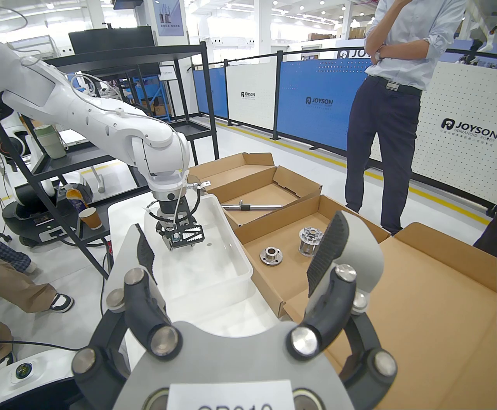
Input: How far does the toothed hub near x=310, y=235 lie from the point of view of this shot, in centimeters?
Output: 44.5 centimeters from the camera.
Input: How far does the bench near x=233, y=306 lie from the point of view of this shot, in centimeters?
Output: 36.8 centimeters from the camera.
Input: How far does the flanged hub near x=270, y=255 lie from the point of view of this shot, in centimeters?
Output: 45.5 centimeters from the camera.
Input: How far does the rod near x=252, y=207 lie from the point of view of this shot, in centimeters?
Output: 62.5 centimeters from the camera.
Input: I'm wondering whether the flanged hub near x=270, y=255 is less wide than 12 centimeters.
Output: yes
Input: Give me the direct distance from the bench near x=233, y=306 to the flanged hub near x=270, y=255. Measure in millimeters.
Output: Somewhere around 145 millimeters.
